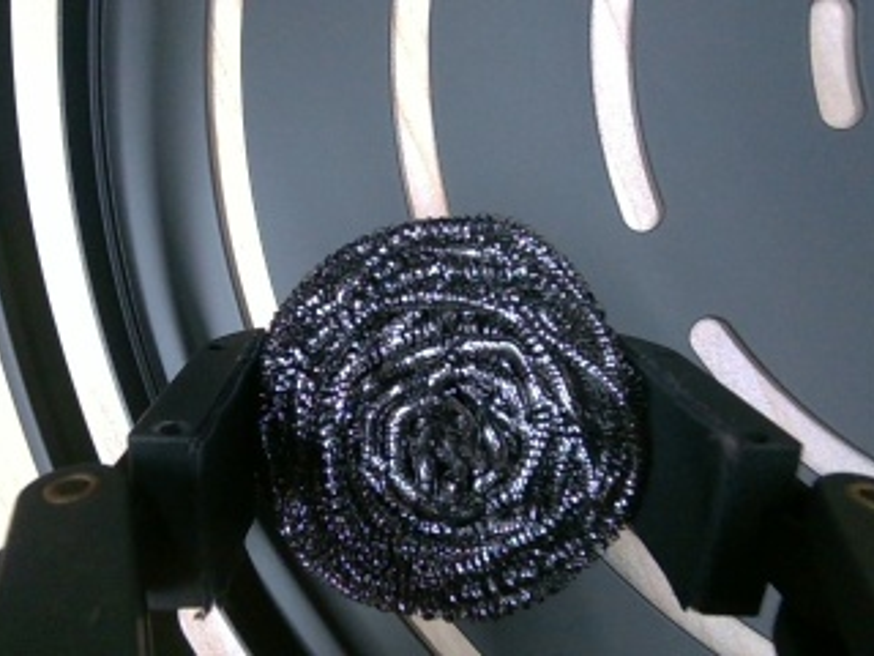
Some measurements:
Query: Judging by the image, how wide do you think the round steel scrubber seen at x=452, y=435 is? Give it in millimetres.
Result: 45 millimetres.
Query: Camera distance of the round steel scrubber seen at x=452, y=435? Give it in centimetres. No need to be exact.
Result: 7 centimetres.
